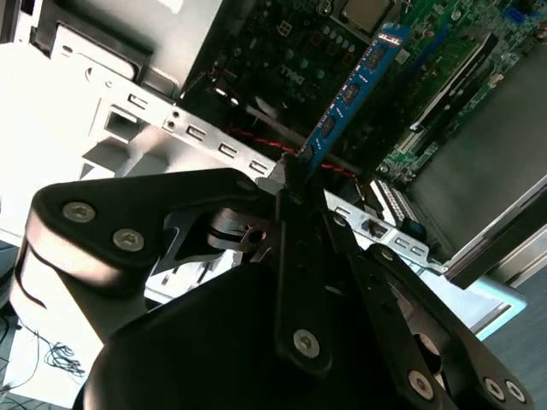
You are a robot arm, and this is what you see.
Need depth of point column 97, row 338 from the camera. 0.066 m
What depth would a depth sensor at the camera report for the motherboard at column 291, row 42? 0.321 m
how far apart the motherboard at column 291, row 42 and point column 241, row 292 0.298 m
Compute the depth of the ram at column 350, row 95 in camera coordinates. 0.150 m
